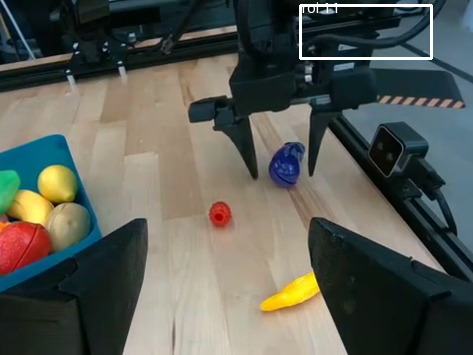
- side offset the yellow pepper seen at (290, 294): 2.5 inches right
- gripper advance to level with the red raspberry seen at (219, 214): 7.4 inches
